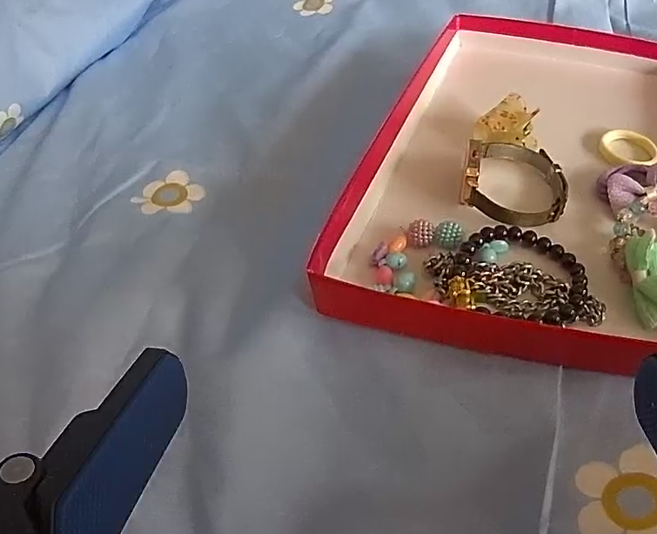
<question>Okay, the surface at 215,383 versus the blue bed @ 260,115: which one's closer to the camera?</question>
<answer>surface at 215,383</answer>
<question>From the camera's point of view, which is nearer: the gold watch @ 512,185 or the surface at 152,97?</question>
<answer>gold watch @ 512,185</answer>
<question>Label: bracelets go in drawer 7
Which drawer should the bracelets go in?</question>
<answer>The bracelets should go in drawer 7.</answer>
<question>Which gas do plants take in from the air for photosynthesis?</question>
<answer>Carbon dioxide</answer>
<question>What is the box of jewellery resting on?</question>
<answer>The box is resting on a flower-patterned sheet.</answer>
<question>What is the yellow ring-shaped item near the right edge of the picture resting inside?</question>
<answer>It is resting inside a shallow box.</answer>
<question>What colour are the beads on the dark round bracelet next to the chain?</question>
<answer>The beads are black.</answer>
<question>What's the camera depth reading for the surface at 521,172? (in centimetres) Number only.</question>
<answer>28.5</answer>
